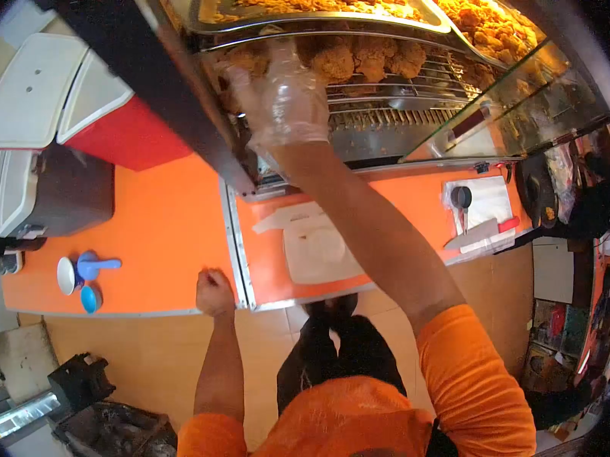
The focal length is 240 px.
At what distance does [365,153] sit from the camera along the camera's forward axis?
0.441 meters

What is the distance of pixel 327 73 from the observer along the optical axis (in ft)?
0.759

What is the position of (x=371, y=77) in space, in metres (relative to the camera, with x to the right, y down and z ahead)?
(0.095, -0.209, 0.267)

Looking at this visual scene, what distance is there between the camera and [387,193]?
61.7 cm

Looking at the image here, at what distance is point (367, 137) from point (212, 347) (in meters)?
0.539

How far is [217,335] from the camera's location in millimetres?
431

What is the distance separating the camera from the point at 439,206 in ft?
1.939

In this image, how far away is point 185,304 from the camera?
56.6 centimetres

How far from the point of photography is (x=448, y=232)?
58.2 cm

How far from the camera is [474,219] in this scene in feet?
1.863

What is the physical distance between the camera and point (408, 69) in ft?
0.836

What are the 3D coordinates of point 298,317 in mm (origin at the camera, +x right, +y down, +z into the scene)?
(-36, 557, 1396)

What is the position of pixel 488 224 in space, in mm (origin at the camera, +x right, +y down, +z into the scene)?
(581, -15, 572)
